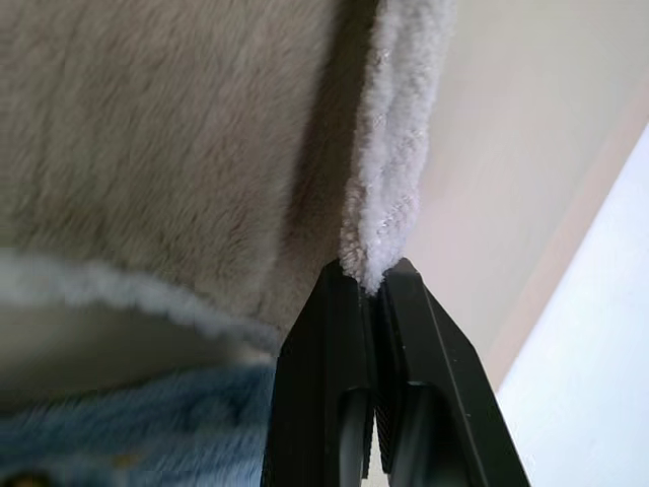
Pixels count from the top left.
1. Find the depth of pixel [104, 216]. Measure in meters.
approximately 0.074 m
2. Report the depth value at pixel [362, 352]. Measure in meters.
approximately 0.064 m
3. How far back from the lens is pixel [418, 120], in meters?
approximately 0.072 m
